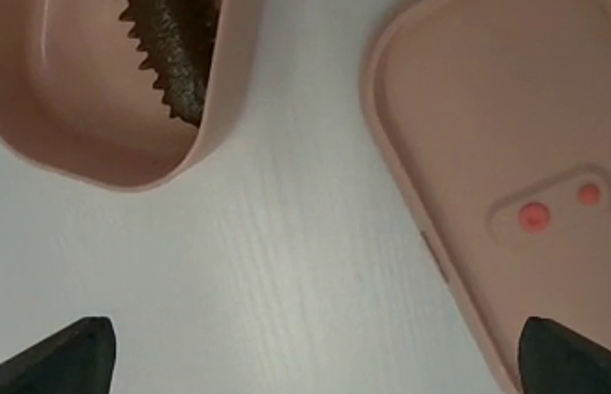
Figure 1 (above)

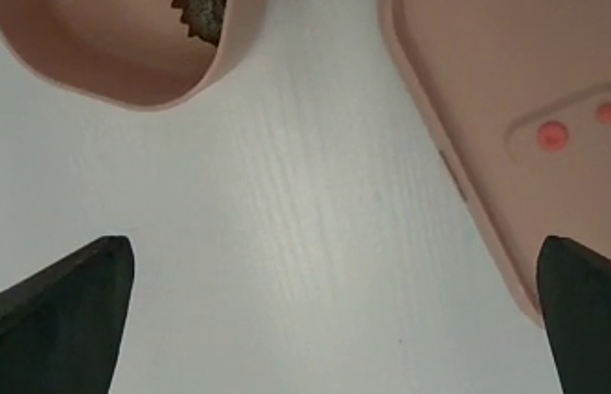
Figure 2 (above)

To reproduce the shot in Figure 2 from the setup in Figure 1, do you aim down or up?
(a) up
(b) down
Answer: (b)
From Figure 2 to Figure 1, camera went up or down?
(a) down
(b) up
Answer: (b)
